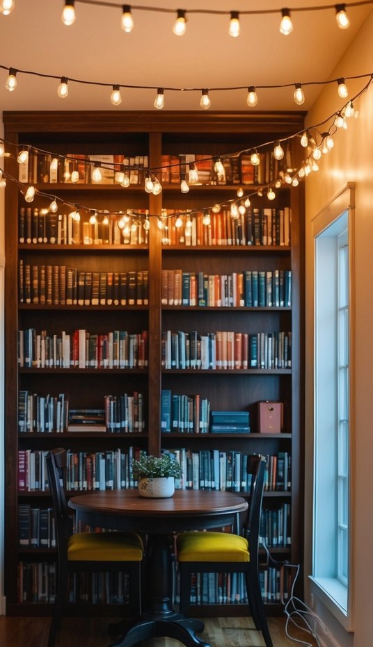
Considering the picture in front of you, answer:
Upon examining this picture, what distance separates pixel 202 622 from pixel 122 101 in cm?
310

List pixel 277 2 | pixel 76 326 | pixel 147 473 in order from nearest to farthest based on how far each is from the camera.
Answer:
pixel 277 2
pixel 147 473
pixel 76 326

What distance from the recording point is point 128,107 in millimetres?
5152

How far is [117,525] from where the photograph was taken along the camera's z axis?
4174 millimetres

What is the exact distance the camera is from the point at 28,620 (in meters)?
4.94

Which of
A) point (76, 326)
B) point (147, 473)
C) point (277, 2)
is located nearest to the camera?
point (277, 2)

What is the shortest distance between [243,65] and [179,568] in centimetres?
282

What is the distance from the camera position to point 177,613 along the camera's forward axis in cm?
459

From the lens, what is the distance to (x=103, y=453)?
513 cm

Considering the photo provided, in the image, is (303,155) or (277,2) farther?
(303,155)

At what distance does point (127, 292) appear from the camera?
17.2ft

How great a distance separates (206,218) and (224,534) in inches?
71.0

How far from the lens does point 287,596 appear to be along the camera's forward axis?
511cm

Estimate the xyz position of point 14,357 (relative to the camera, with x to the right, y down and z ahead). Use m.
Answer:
(-1.06, 0.21, 5.12)

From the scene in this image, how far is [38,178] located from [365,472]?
2.81 metres

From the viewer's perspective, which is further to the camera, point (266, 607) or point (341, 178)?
point (266, 607)

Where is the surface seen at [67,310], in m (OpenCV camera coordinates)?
(-0.75, -0.08, 5.23)

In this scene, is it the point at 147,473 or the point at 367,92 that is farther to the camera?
the point at 147,473

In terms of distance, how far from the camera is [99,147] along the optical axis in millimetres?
5480

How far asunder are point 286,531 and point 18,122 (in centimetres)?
306

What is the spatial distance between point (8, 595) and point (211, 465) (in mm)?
1484

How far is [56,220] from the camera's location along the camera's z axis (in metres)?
5.23

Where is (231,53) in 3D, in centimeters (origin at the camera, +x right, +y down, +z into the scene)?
(23, -138, 429)
